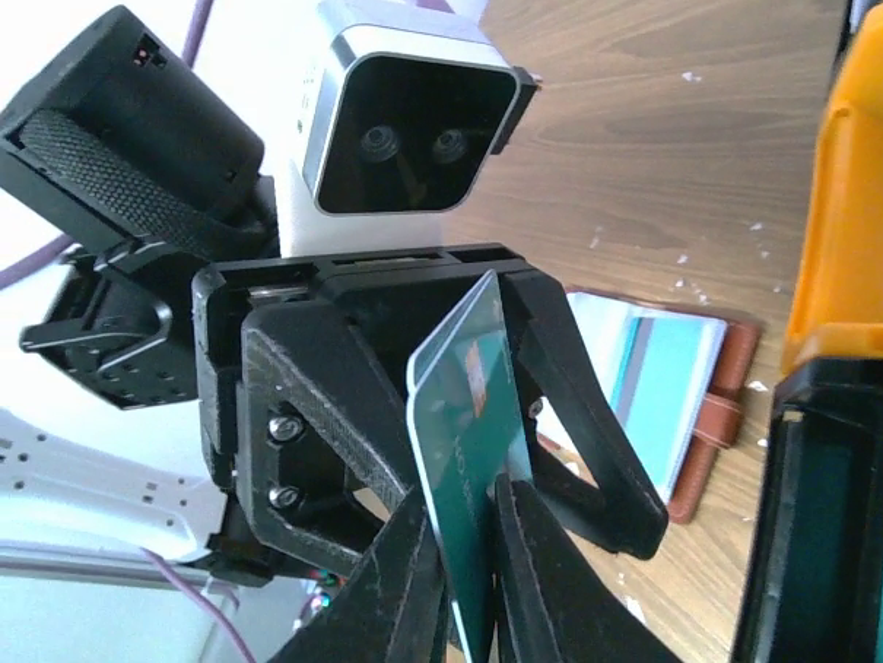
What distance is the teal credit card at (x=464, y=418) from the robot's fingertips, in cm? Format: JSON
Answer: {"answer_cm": 1.9}
